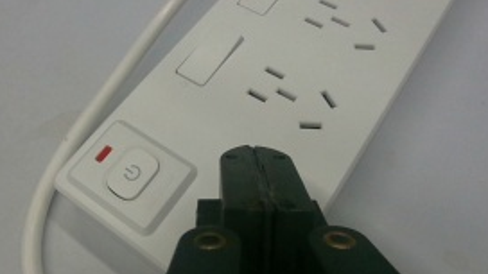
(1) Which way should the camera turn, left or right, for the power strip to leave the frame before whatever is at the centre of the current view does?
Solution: Left
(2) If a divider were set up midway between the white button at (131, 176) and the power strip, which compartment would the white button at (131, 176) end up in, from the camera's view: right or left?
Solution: Left
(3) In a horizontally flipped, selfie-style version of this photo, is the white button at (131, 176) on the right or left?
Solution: Right
